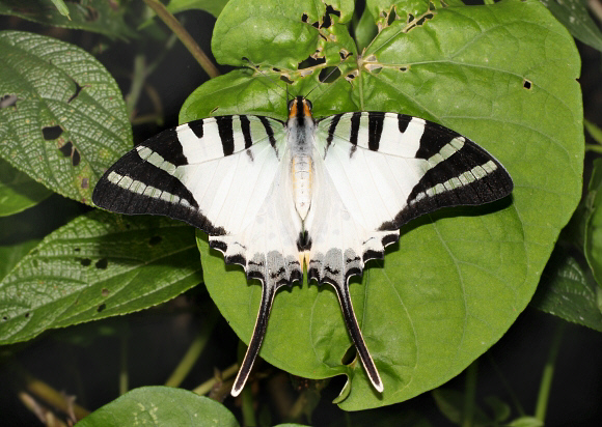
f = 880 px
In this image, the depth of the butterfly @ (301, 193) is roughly 156 mm.
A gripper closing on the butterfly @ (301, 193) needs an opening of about 73 mm.
